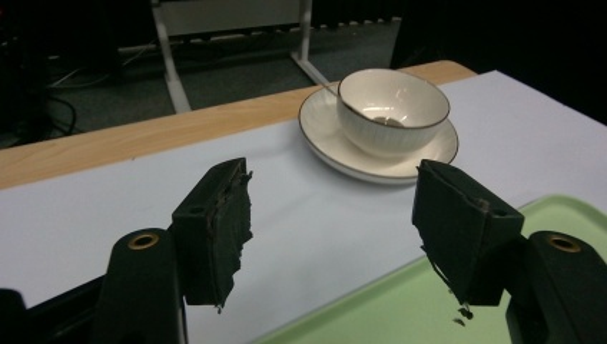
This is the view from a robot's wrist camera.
[request] Which is farther from the spot the photo was taken from, the bowl at 392,106 or the tray at 401,310? Use a full sentence.
[reply] Checking the bowl at 392,106 against the tray at 401,310, the farther from the camera turns out to be the bowl.
[request] Is the breadth of the bowl at 392,106 smaller than 200 mm?
[reply] Yes
